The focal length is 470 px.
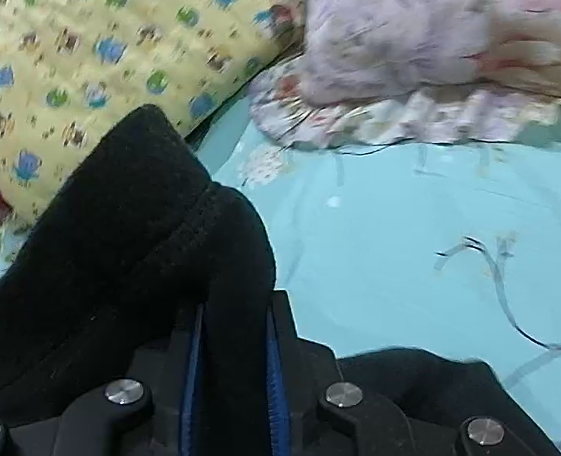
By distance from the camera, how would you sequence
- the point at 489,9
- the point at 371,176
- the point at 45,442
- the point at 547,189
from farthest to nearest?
the point at 371,176
the point at 489,9
the point at 547,189
the point at 45,442

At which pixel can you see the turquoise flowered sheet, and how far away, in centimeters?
[540,252], 25.6 centimeters

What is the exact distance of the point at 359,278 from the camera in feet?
1.088

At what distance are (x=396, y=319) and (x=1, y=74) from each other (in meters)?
0.499

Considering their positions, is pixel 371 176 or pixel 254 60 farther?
pixel 254 60

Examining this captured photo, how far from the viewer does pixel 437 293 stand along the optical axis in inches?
11.30

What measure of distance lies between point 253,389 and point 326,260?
0.794 feet

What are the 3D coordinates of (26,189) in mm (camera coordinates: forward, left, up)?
(471, 285, 39)

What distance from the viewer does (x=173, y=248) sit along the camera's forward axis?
0.111 metres

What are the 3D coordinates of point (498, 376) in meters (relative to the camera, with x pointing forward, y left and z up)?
(0.229, -0.121, -0.083)

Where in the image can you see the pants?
(121, 259)

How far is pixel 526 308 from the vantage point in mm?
243

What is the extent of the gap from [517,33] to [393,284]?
20.3 cm

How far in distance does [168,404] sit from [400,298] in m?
0.240

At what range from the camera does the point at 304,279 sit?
361mm

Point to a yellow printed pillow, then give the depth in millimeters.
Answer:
(121, 1), 482 millimeters

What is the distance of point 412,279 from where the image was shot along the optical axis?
1.002 ft

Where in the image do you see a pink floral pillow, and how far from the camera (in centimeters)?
(502,1), 29.0 centimeters

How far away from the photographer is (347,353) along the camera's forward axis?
29.7 cm

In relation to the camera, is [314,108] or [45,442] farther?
[314,108]

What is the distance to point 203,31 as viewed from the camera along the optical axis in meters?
0.495
